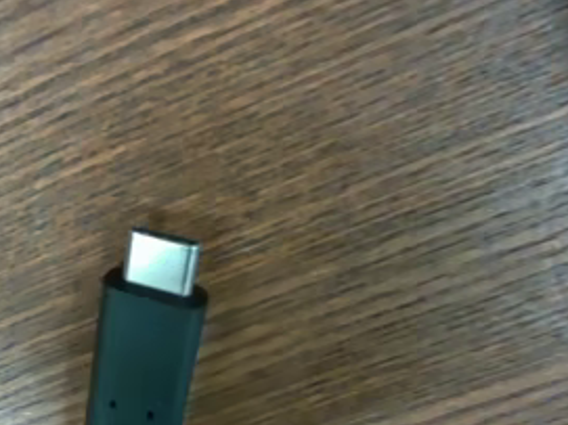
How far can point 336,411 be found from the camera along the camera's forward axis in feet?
0.30

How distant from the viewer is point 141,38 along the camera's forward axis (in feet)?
0.23

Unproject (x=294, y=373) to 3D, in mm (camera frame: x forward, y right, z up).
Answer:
(90, 1, -21)

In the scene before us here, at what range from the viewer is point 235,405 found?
0.09 metres

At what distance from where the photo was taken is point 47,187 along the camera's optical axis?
75mm

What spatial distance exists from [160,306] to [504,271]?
4.2cm

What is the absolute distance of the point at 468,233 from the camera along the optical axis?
86 mm

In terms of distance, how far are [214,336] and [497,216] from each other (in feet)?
0.12

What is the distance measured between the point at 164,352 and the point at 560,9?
0.06 metres

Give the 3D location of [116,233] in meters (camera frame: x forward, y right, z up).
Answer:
(0.079, -0.020, -0.002)

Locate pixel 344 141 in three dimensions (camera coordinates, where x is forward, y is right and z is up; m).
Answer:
(0.079, 0.006, 0.008)

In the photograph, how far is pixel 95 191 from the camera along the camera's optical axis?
0.08 m

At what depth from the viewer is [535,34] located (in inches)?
3.08

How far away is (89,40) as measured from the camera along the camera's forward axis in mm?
70

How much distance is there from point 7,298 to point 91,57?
0.03 metres

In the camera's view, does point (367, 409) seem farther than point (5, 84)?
Yes

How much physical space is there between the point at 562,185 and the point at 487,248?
0.01 meters

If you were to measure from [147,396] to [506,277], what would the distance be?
46 millimetres

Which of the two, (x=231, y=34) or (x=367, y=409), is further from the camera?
(x=367, y=409)

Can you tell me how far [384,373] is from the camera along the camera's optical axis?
0.301ft
